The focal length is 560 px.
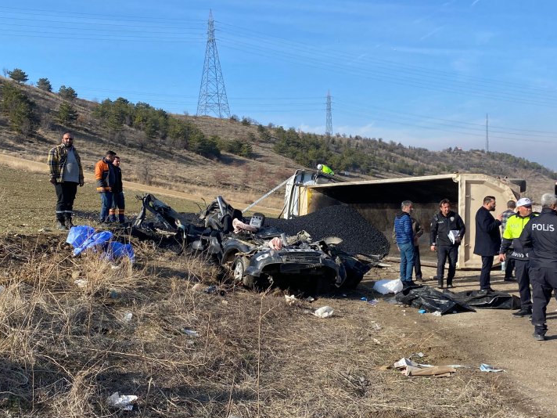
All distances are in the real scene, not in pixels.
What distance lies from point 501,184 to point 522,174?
62.9 meters

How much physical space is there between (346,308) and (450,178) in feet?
16.5

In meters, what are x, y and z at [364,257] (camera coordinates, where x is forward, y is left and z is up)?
(11.61, -1.75, -1.00)

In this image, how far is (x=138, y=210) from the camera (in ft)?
50.5

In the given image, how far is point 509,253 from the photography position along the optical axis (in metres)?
9.72

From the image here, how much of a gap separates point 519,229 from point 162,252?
224 inches

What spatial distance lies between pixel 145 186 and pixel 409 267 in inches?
865

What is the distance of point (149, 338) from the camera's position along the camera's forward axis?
5.22 metres

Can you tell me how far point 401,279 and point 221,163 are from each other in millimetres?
44390

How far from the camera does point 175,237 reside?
9.70 m

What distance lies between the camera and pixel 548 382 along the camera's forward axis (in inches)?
200

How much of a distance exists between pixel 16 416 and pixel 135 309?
2380 mm

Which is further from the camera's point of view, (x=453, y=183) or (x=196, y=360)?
(x=453, y=183)

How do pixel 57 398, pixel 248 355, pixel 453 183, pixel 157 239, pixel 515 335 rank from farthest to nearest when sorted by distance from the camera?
pixel 453 183, pixel 157 239, pixel 515 335, pixel 248 355, pixel 57 398

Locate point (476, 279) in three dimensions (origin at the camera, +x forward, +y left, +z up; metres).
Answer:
(10.96, -3.81, -1.36)

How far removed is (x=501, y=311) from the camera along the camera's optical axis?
27.3 feet

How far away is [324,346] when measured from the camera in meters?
6.04

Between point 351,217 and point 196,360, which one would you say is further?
point 351,217

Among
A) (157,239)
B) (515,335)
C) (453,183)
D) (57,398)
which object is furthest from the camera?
(453,183)

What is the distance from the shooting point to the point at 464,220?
37.9 feet

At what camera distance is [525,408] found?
14.7ft

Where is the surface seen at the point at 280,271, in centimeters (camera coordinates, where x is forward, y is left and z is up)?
(813, -3, -90)

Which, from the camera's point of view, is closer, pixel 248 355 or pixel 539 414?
pixel 539 414
